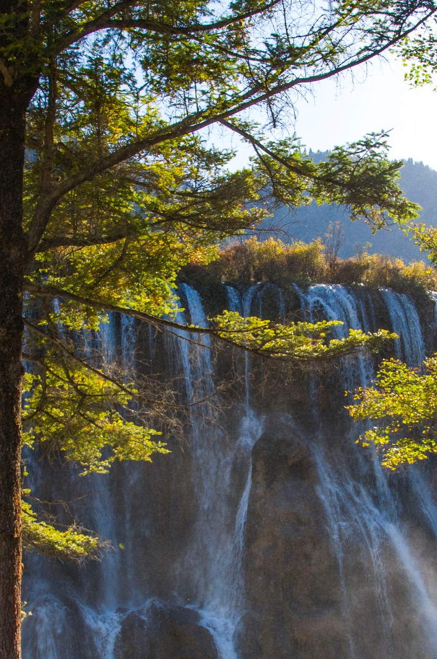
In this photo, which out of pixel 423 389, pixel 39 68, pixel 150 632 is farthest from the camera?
pixel 150 632

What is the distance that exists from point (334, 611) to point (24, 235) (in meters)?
17.0

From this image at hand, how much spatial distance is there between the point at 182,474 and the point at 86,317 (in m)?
13.8

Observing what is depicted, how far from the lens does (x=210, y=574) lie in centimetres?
2237

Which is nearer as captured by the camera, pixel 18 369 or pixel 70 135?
pixel 18 369

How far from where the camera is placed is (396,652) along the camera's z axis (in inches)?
861

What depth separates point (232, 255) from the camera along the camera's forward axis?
98.5ft

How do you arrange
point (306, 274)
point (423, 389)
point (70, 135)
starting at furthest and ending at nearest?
point (306, 274), point (423, 389), point (70, 135)

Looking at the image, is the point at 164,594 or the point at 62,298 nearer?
the point at 62,298

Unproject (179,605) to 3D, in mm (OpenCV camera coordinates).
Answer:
(-1023, 7256, 21607)

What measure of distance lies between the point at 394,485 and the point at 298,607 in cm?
495

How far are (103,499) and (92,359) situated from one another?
12.7m

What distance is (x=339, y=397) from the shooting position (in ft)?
83.9

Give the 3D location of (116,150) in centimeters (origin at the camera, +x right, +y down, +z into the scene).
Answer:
(-105, -183, 894)

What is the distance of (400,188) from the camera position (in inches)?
349

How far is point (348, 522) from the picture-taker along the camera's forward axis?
23107mm

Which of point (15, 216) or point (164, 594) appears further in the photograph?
point (164, 594)

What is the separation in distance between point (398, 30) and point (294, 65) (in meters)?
1.01

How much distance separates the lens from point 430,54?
1138 cm

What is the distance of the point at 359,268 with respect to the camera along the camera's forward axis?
1222 inches

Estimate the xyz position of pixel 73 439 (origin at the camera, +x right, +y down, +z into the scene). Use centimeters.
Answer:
(-175, 133, 1014)

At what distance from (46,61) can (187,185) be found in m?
2.19

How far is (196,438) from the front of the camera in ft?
77.4
